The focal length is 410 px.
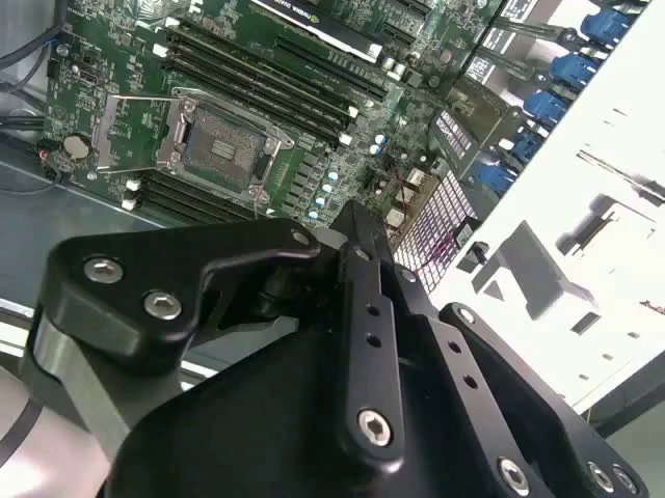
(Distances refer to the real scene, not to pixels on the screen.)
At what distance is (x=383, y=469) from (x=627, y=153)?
396mm

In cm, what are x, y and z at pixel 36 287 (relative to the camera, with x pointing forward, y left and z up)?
(26.4, 19.1, -2.7)

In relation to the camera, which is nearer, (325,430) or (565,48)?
(325,430)

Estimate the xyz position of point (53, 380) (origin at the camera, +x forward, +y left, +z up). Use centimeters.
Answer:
(7.7, 5.2, -2.5)

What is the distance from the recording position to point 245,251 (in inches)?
3.75

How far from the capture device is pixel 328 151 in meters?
0.34

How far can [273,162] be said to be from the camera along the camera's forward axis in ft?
1.14

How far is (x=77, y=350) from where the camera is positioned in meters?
0.07

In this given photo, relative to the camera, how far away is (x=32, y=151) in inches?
14.44

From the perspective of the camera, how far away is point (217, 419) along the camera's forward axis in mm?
61

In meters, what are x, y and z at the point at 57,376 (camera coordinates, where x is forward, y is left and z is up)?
(0.074, 0.050, -0.024)

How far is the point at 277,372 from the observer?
75 millimetres

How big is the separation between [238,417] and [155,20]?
0.32 m

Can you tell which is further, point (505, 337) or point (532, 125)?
point (505, 337)

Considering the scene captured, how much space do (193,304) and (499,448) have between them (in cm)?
5.8

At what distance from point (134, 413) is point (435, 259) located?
8.45 inches

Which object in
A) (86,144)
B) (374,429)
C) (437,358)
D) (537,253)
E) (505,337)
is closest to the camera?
(374,429)

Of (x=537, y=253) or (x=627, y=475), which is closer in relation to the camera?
(x=627, y=475)

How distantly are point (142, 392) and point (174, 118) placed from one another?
0.30 m

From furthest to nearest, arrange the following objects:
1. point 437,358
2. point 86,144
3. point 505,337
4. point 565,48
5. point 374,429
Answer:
point 505,337 → point 86,144 → point 565,48 → point 437,358 → point 374,429

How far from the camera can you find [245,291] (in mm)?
102

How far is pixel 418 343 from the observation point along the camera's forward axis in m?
0.10

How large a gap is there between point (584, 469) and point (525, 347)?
0.45 meters
